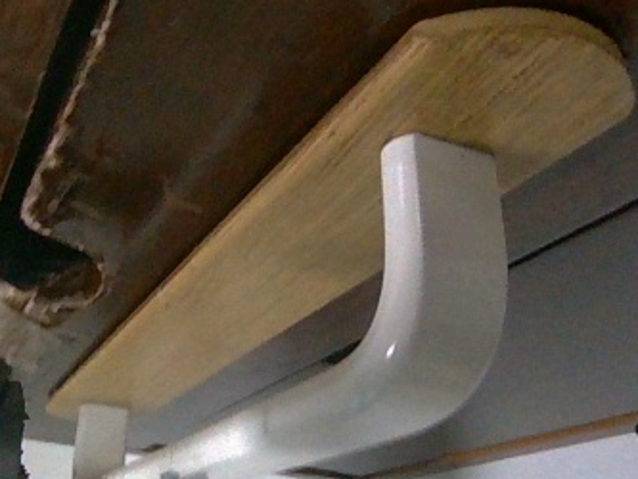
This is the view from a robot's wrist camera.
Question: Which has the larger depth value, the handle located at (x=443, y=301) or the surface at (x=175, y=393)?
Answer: The surface at (x=175, y=393).

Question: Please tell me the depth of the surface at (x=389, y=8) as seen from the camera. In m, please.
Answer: Around 0.07 m.

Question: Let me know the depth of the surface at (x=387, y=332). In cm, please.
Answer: Around 8 cm.

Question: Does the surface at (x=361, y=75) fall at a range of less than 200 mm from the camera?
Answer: Yes.

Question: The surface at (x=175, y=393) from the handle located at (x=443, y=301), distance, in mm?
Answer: Around 138 mm.

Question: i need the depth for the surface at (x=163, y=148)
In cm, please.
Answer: Around 10 cm.

